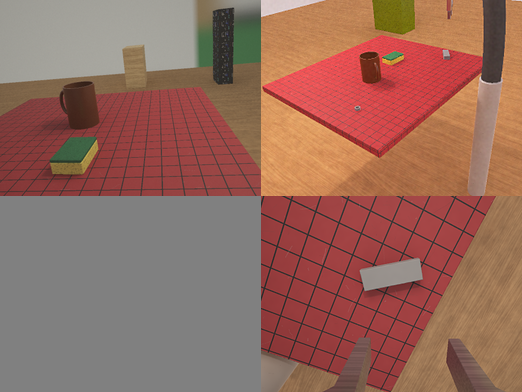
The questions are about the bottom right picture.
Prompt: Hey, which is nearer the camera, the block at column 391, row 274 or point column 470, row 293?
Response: the block at column 391, row 274

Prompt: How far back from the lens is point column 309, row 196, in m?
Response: 0.258 m

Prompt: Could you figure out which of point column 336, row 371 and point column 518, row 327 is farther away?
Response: point column 518, row 327

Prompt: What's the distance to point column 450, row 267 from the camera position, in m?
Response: 0.286 m

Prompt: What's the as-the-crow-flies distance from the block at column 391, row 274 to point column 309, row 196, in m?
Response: 0.147 m

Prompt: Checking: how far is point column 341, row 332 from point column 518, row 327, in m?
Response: 1.072 m

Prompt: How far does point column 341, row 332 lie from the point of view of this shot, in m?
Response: 0.311 m

